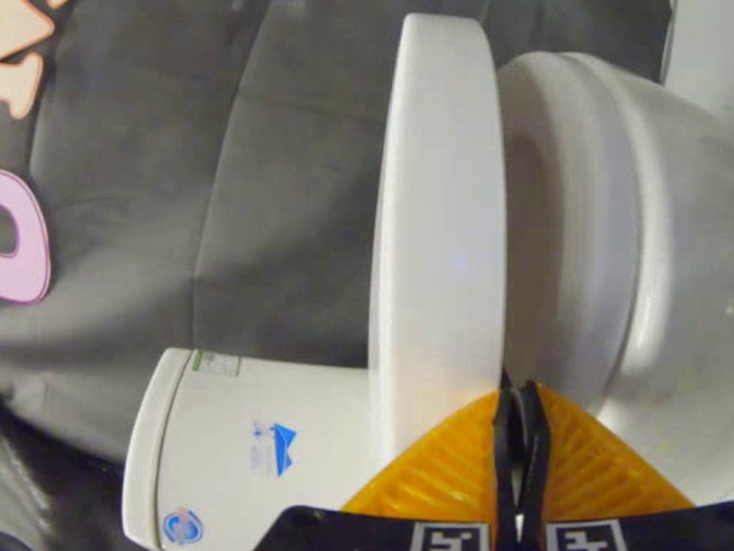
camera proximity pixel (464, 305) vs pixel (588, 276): pixel (464, 305)
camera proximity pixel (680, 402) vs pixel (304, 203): pixel (680, 402)
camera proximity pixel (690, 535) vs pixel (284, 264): pixel (690, 535)
